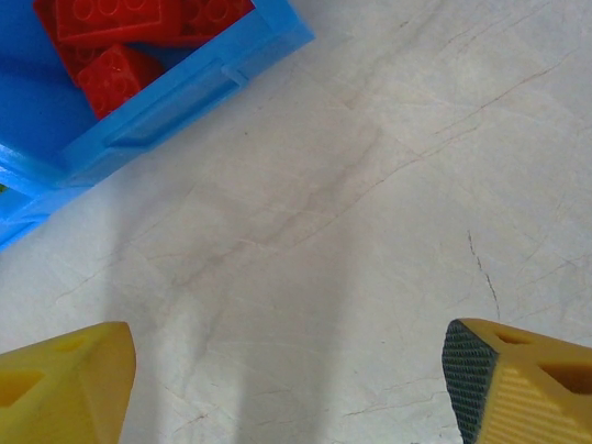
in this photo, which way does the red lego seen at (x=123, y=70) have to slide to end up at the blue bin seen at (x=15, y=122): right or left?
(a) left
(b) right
a
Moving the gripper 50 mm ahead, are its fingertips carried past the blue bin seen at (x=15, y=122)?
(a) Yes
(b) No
b
